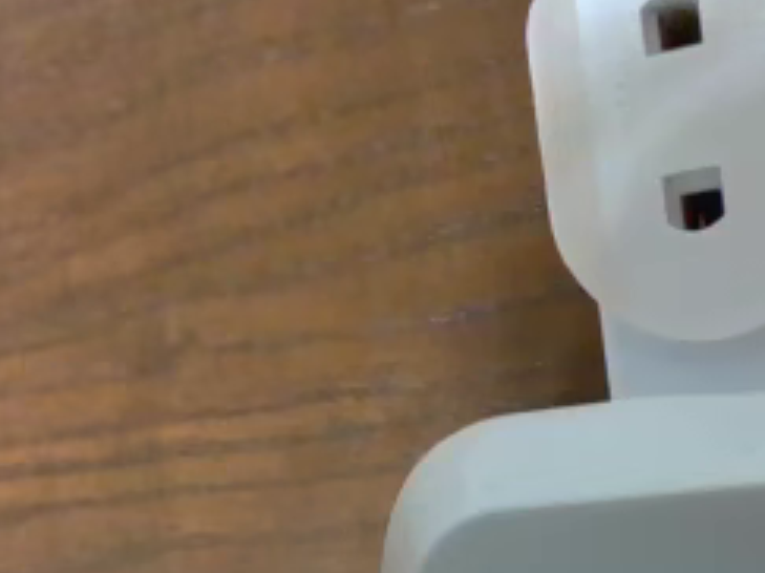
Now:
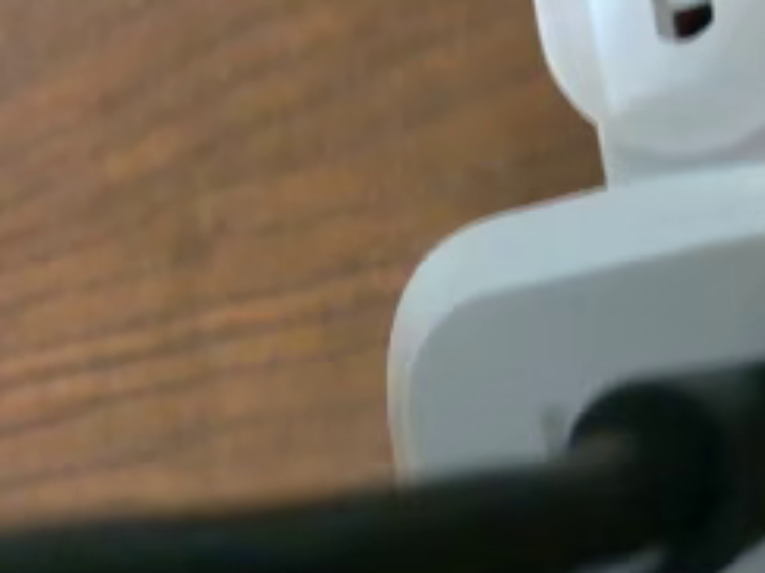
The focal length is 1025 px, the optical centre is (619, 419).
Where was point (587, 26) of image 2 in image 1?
[594, 202]
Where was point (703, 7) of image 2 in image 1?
[712, 197]
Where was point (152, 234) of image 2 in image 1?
[114, 341]
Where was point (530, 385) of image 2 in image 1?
out of view
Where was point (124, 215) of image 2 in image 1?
[85, 319]
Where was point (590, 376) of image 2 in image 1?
out of view
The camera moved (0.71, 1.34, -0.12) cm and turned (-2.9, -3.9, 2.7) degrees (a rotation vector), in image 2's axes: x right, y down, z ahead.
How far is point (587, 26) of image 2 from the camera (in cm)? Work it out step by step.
In image 1: (594, 202)
Lens distortion: small
With the camera's turn undone = (594, 202) rotated by (2.9, 3.9, -2.7) degrees = (652, 147)
Parallax in y = 147 − 26 = 121 px
Pixels from centre = 147 − 419 = -272 px
Depth = (focal length × move down − pixels from centre × move ahead) / parallax = (1025 × 1.34 − (-272) × (-0.12)) / 121 = (1373.5 − 32.64) / 121 = 1340.86 / 121 = 11.1 cm
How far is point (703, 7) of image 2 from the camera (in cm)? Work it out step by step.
In image 1: (712, 197)
Lens distortion: small
With the camera's turn undone = (712, 197) rotated by (2.9, 3.9, -2.7) degrees = (772, 134)
Parallax in y = 134 − 7 = 127 px
Pixels from centre = 134 − 419 = -285 px
Depth = (focal length × move down − pixels from centre × move ahead) / parallax = (1025 × 1.34 − (-285) × (-0.12)) / 127 = (1373.5 − 34.2) / 127 = 1339.3 / 127 = 10.5 cm
